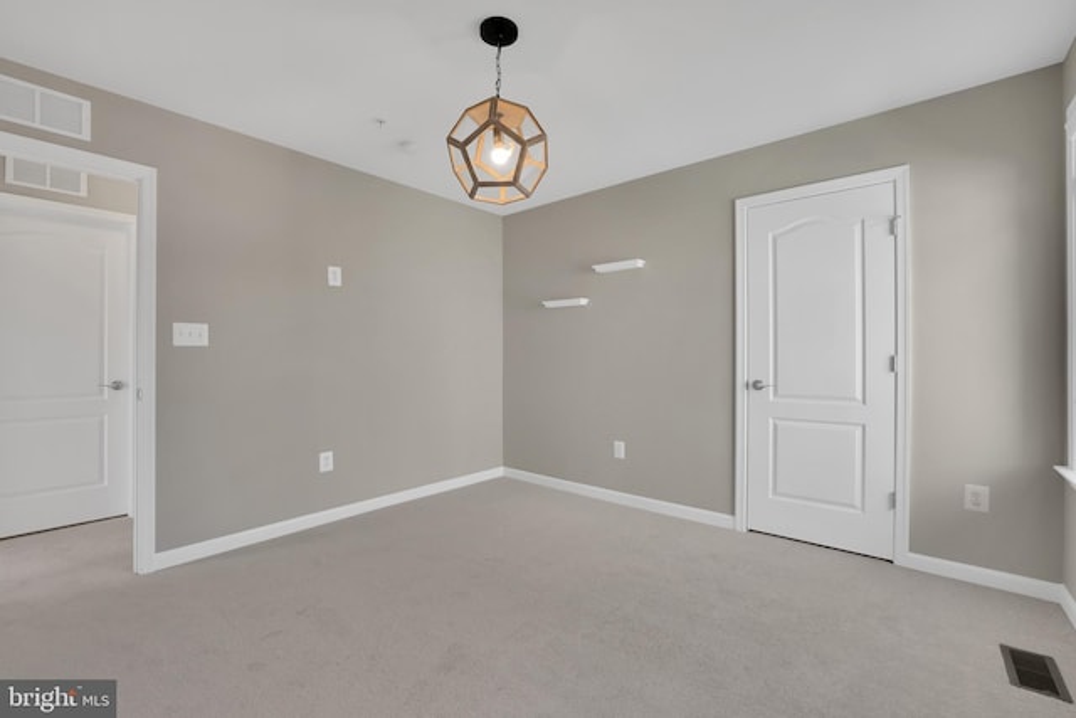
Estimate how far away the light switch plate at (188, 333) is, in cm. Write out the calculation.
Edge pixels: (171, 334), (209, 334)
Actual size ≈ 21.0 cm
Apparent size = 209 - 171 = 38 px
Focal length ≈ 510 px
Depth = focal length * actual size / apparent size = 510 * 21.0 / 38 = 281.8 cm
